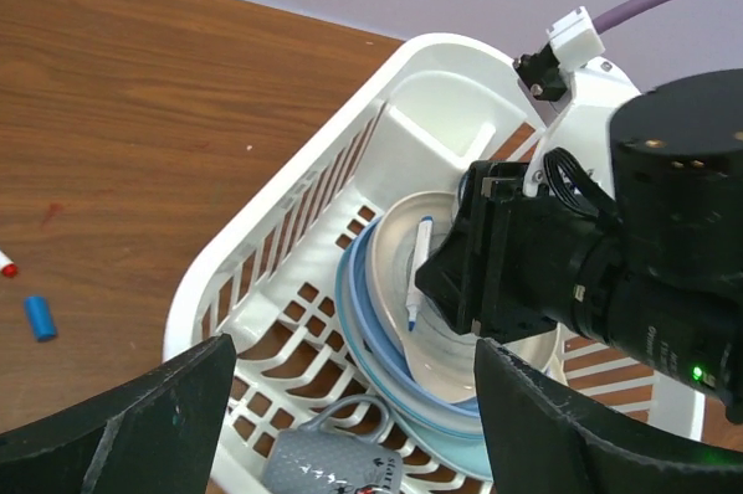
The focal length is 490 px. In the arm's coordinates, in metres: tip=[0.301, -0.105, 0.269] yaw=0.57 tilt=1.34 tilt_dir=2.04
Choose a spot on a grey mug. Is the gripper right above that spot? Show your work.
Grey mug: pixel (339, 480)
Spot straight below the gripper: (240, 448)
Error right in the image ≈ 0.059 m
Error up in the image ≈ -0.023 m
Image right, in the arm's axes = (cos(yaw), sin(yaw)) = (cos(0.57), sin(0.57)) = (0.842, 0.540)
Image up, in the arm's axes = (-sin(yaw), cos(yaw)) = (-0.540, 0.842)
Move = error right · image right + error up · image up = 0.059 · (0.842, 0.540) + (-0.023) · (-0.540, 0.842) = (0.062, 0.012) m
Goal = tip + move = (0.301, -0.105) + (0.062, 0.012) = (0.363, -0.093) m
Length of the move = √(0.062² + 0.012²) = 0.063 m
Lined up (within 0.02 m)? 0.063 ≥ 0.02, so no
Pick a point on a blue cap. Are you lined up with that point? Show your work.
Blue cap: pixel (36, 304)
Spot straight below the gripper: (240, 448)
Error right in the image ≈ -0.151 m
Error up in the image ≈ 0.089 m
Image right, in the arm's axes = (cos(yaw), sin(yaw)) = (cos(0.57), sin(0.57)) = (0.842, 0.540)
Image up, in the arm's axes = (-sin(yaw), cos(yaw)) = (-0.540, 0.842)
Move = error right · image right + error up · image up = -0.151 · (0.842, 0.540) + 0.089 · (-0.540, 0.842) = (-0.175, -0.007) m
Goal = tip + move = (0.301, -0.105) + (-0.175, -0.007) = (0.126, -0.112) m
Length of the move = √((-0.175)² + (-0.007)²) = 0.175 m
Lined up (within 0.02 m)? 0.175 ≥ 0.02, so no
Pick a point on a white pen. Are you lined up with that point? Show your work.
White pen: pixel (425, 226)
Spot straight below the gripper: (240, 448)
Error right in the image ≈ 0.130 m
Error up in the image ≈ 0.185 m
Image right, in the arm's axes = (cos(yaw), sin(yaw)) = (cos(0.57), sin(0.57)) = (0.842, 0.540)
Image up, in the arm's axes = (-sin(yaw), cos(yaw)) = (-0.540, 0.842)
Move = error right · image right + error up · image up = 0.130 · (0.842, 0.540) + 0.185 · (-0.540, 0.842) = (0.010, 0.226) m
Goal = tip + move = (0.301, -0.105) + (0.010, 0.226) = (0.311, 0.121) m
Length of the move = √(0.010² + 0.226²) = 0.226 m
Lined up (within 0.02 m)? 0.226 ≥ 0.02, so no
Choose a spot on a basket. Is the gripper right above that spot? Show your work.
Basket: pixel (444, 106)
Spot straight below the gripper: (240, 448)
Error right in the image ≈ 0.133 m
Error up in the image ≈ 0.291 m
Image right, in the arm's axes = (cos(yaw), sin(yaw)) = (cos(0.57), sin(0.57)) = (0.842, 0.540)
Image up, in the arm's axes = (-sin(yaw), cos(yaw)) = (-0.540, 0.842)
Move = error right · image right + error up · image up = 0.133 · (0.842, 0.540) + 0.291 · (-0.540, 0.842) = (-0.045, 0.317) m
Goal = tip + move = (0.301, -0.105) + (-0.045, 0.317) = (0.256, 0.212) m
Length of the move = √((-0.045)² + 0.317²) = 0.320 m
Lined up (within 0.02 m)? 0.320 ≥ 0.02, so no
